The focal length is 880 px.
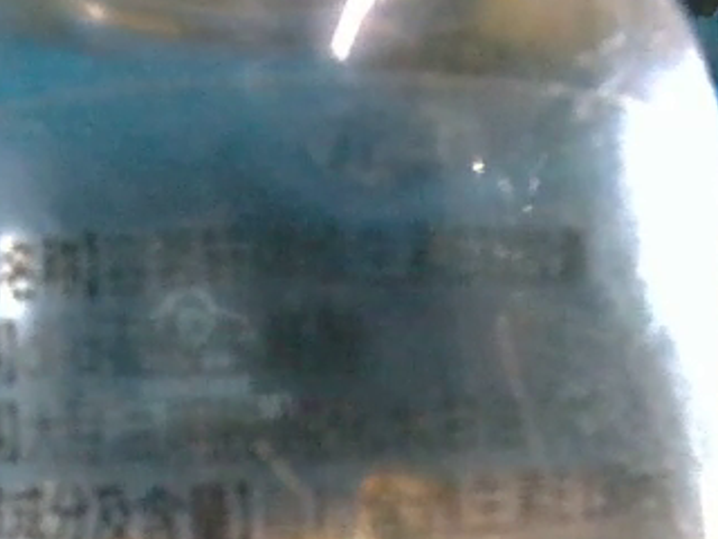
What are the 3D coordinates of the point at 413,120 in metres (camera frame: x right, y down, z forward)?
(0.003, -0.008, 0.050)

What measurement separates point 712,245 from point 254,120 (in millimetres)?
33

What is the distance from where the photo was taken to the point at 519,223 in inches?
2.03

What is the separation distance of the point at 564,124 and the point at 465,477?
22 millimetres

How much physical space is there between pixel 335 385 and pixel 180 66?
2.0 cm

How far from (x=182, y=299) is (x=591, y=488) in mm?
26

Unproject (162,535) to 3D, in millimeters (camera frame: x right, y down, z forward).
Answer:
(-10, 14, 45)

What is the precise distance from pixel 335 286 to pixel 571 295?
0.048 ft

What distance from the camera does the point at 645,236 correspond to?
0.056m

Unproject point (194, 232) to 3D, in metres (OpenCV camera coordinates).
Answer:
(-0.009, -0.002, 0.048)

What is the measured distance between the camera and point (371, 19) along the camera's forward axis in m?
0.051

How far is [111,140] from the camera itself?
0.160ft

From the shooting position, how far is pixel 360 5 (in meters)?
0.051

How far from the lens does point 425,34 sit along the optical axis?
2.05 inches

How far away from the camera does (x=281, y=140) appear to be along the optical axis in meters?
0.049

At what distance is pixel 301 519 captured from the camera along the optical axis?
0.046 metres

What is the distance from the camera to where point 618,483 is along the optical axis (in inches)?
2.03
